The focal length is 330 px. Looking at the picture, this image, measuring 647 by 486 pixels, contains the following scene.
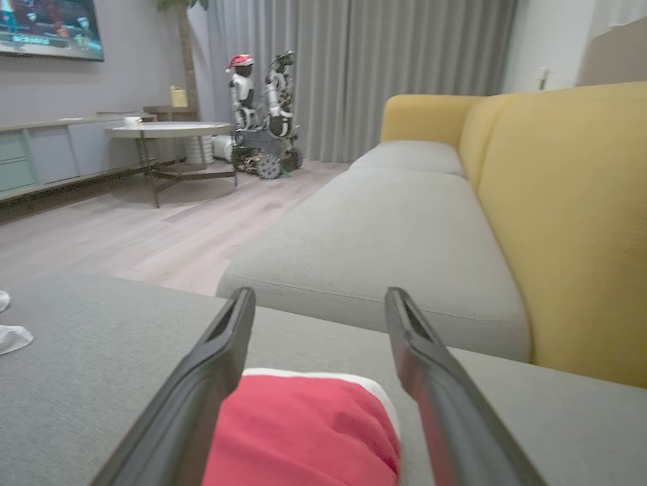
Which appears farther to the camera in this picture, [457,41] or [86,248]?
[457,41]

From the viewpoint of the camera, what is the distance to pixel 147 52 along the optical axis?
2916 millimetres

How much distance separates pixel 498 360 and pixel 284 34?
3.891 m

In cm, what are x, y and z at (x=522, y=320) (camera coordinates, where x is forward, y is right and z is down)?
(53.2, 32.3, 12.5)

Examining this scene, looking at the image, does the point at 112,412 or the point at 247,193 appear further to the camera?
the point at 247,193

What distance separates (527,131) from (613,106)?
1.201ft

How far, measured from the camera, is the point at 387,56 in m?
3.301

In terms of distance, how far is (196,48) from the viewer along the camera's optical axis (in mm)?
3460

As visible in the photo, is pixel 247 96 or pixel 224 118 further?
pixel 224 118

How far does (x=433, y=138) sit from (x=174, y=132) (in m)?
1.808

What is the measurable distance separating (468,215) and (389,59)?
9.560 feet

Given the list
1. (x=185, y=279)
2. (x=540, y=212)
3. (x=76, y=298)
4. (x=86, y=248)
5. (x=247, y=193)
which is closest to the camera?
(x=76, y=298)

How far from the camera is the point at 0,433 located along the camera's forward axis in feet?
0.808

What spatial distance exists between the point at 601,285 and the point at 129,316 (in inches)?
23.63

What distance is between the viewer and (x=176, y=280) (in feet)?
4.076

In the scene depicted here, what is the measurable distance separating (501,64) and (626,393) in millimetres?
3482

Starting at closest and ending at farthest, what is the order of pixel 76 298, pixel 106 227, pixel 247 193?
pixel 76 298 → pixel 106 227 → pixel 247 193

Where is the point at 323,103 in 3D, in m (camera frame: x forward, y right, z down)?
(3.614, 0.002, -1.458)

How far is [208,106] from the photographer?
3.820 metres

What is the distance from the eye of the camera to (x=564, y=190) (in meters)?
0.544

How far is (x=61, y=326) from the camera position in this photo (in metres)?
0.387

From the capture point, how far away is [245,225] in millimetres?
1822

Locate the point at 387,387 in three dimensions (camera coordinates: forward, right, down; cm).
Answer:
(30.8, 6.1, 13.7)
